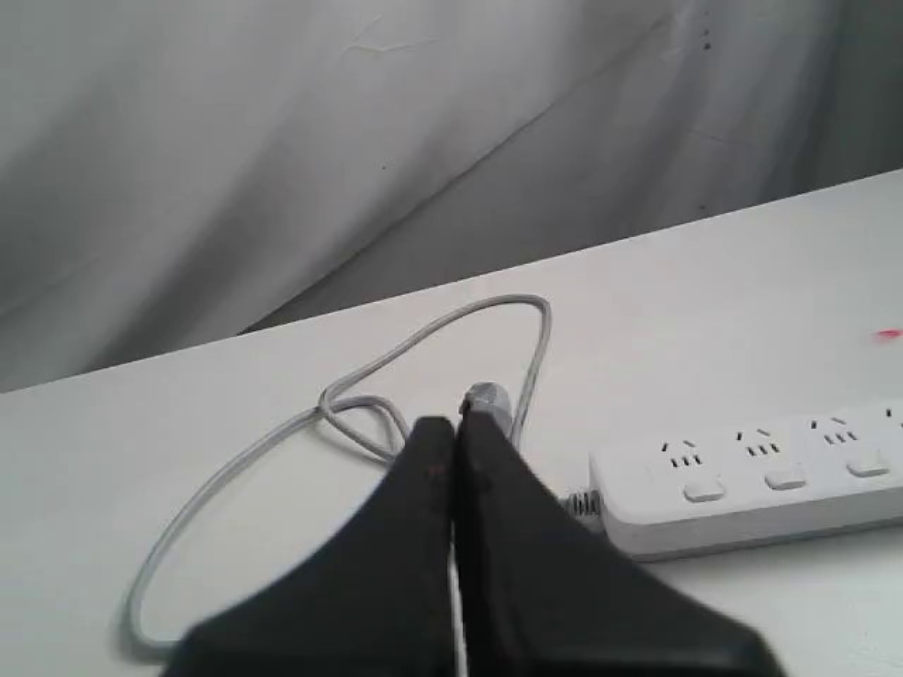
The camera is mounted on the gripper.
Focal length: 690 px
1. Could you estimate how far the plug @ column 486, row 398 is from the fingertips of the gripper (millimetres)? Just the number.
347
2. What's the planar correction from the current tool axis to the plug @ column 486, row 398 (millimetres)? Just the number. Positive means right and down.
(23, 148)
